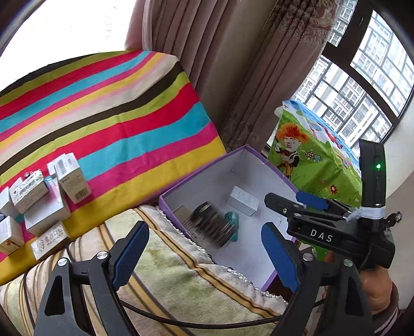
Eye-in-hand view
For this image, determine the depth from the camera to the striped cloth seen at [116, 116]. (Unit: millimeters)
352 millimeters

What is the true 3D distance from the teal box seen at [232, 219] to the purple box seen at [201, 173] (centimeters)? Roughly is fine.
13 centimeters

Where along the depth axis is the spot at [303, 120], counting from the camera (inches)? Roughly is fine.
21 inches

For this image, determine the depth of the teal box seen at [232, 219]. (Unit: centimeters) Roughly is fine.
36 centimeters

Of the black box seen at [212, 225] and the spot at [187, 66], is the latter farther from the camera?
yes

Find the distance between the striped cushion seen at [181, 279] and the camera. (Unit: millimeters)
125 millimeters

